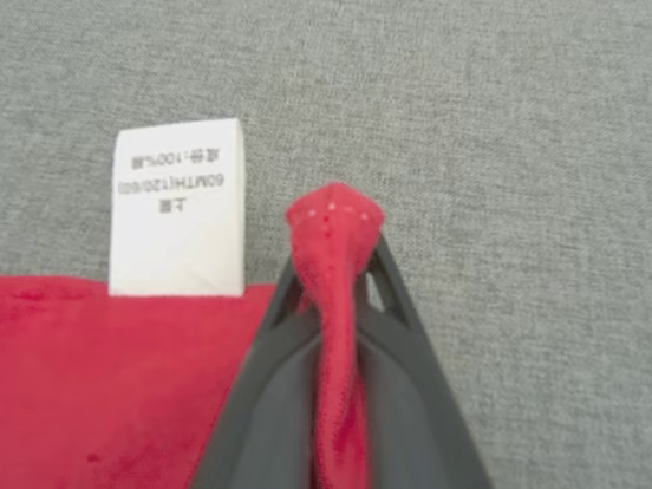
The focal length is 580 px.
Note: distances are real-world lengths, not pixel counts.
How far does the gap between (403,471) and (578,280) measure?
0.087m

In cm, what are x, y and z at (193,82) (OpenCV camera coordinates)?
(-3.7, -4.6, 16.0)

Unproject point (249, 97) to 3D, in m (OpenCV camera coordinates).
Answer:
(-0.021, -0.041, 0.158)

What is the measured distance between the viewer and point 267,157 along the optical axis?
0.147 meters

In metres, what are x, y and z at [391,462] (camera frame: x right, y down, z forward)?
(0.007, 0.024, 0.066)

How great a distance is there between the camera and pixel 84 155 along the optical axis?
14.5cm

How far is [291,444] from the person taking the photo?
6.8 cm

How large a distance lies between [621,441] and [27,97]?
164 millimetres

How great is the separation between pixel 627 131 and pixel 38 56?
0.552 feet

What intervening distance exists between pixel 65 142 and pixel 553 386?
12.8 centimetres

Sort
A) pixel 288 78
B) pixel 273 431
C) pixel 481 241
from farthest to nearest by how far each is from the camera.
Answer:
pixel 288 78
pixel 481 241
pixel 273 431

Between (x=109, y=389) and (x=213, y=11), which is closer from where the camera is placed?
(x=109, y=389)

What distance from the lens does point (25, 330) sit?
4.60 inches

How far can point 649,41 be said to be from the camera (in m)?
0.180

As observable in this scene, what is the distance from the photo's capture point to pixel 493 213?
143mm

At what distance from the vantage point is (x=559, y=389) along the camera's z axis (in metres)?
0.122

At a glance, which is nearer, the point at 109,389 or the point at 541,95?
the point at 109,389

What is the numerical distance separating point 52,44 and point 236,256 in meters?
0.103

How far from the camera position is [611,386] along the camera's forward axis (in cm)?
12.3

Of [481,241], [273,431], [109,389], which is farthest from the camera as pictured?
[481,241]

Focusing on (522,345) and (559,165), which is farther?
(559,165)

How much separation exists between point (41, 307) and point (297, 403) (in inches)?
2.83

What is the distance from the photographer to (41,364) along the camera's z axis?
0.113 metres
